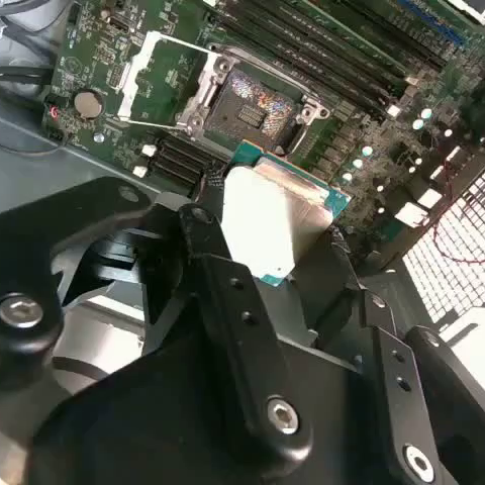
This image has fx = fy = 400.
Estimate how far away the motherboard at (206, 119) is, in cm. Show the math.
Physical size ≈ 32.3 cm
Edges: (43, 119), (463, 119)
Size in the image = 463 - 43 = 420 px
Distance = focal length * physical size / size in the image = 400 * 32.3 / 420 = 30.8 cm
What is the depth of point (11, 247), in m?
0.07
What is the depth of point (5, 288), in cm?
6.4
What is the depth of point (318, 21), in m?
0.26
